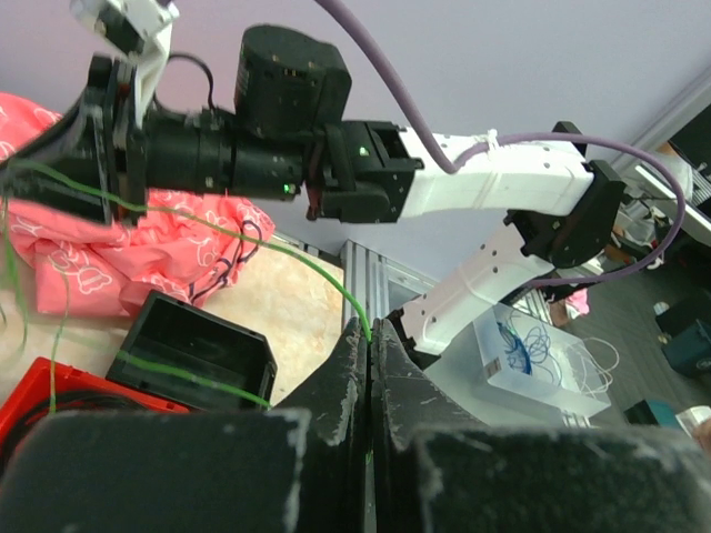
If you measured straight from the surface at 620,138 to the surface at 181,239 with a ruler, what would you get?
1. 70.2 cm
2. 207.8 cm
3. 120.8 cm
1. 70.2 cm
Quick one: depth of the surface at 446,235?
1. 200.9 cm
2. 43.6 cm
3. 431.2 cm
4. 93.6 cm
4. 93.6 cm
Find the distance between the surface at 181,239 and the camera.
1. 35.2 cm
2. 56.3 cm
2. 56.3 cm
